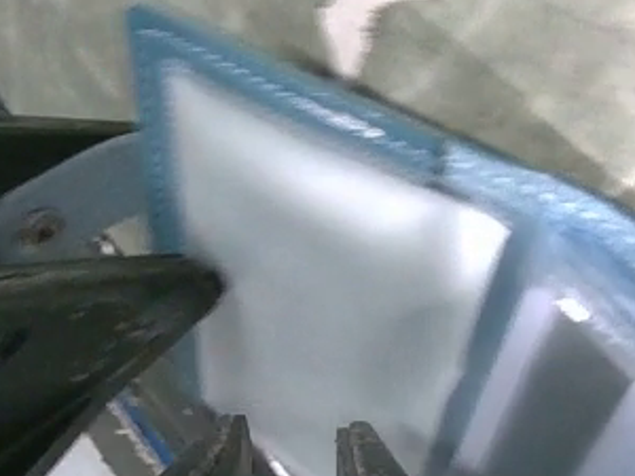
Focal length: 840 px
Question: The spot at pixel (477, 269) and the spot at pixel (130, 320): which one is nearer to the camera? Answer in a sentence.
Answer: The spot at pixel (477, 269) is in front.

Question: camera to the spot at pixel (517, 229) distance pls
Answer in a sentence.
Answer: That's 108 mm.

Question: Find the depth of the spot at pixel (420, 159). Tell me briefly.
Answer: Roughly 114 mm.

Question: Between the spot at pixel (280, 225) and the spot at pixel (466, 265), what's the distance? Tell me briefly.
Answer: Approximately 30 mm.

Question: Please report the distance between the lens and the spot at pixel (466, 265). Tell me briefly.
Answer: Roughly 113 mm.

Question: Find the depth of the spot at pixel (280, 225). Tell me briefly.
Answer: Depth: 127 mm.

